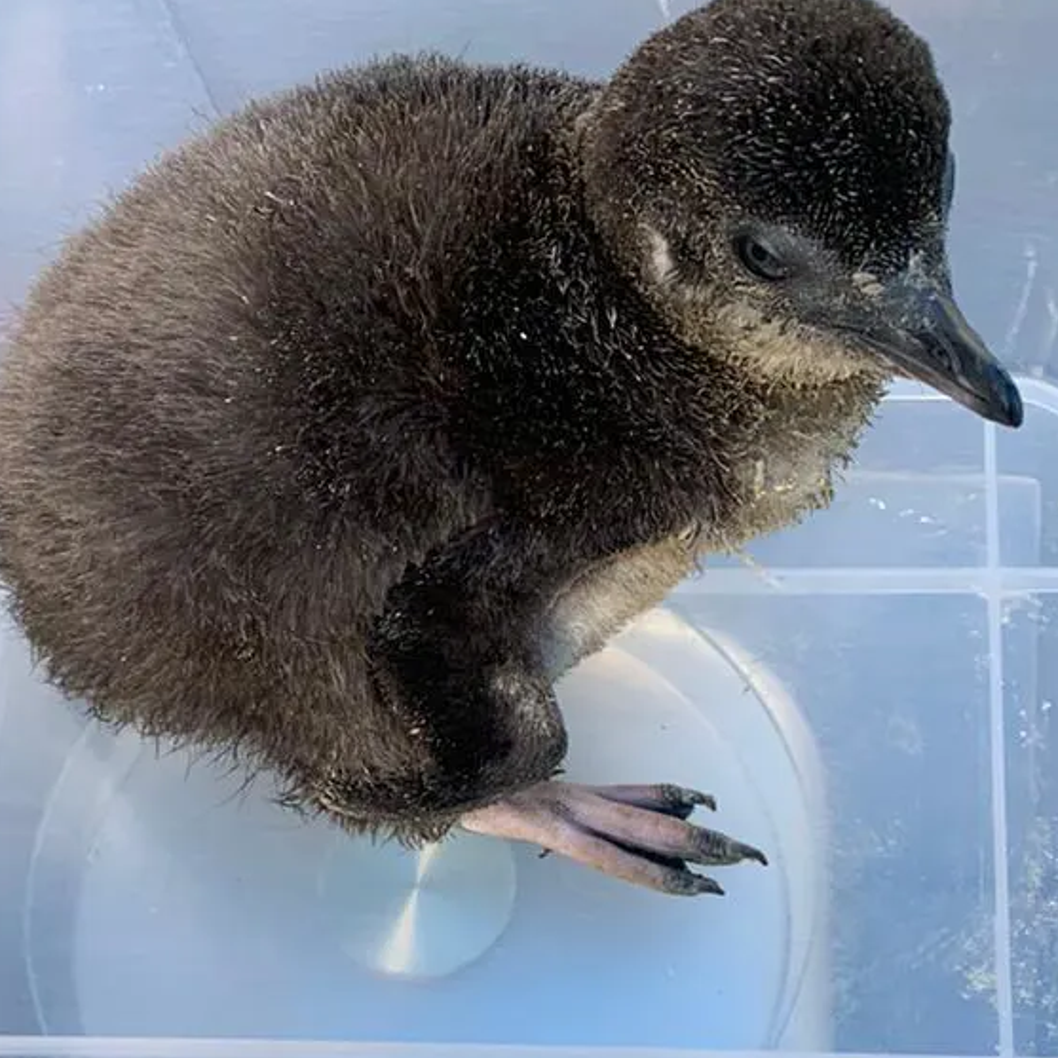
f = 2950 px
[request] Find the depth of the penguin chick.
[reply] approx. 0.446 m
